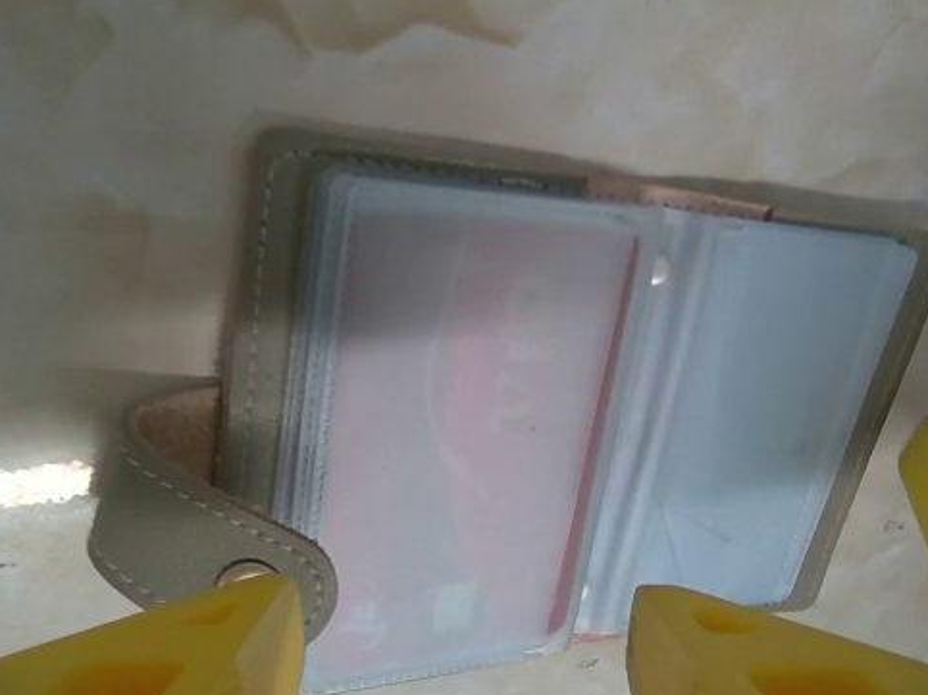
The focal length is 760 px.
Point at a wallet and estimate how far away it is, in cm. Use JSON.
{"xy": [526, 387], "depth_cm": 13.7}
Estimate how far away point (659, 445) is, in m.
0.156
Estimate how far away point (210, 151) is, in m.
0.110
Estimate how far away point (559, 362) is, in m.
0.138
